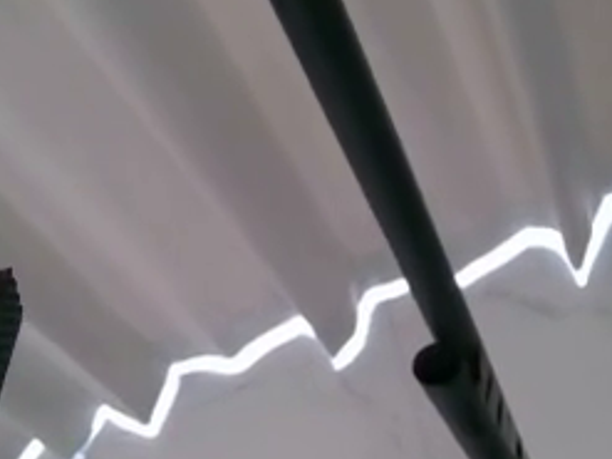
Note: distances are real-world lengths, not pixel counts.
how far point (571, 117) from point (187, 435)
Roughly is fine.
32 inches.
How far is point (417, 137) from me, looking through this camera? Roughly is fine.
45 inches.
What's the depth to point (496, 241)? Roughly is fine.
52 inches.
Compute the depth of point (48, 98) in camera coordinates. Roughly is fine.
40 inches.
Who is nearer to the camera, point (187, 435) or point (21, 150)?
Point (21, 150).
What distance is point (370, 423) from the camera at? Roughly is fine.
49 inches.
Is point (571, 117) in excess of 90 inches from the lens? Write 1 for yes and 0 for no.
0
